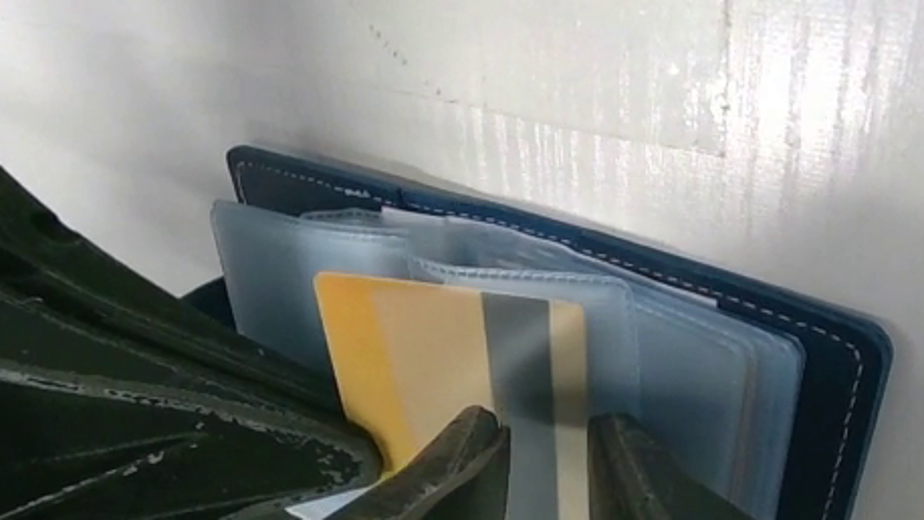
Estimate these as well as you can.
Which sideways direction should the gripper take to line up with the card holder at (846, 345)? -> right
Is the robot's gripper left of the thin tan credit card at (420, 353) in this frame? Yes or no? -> no
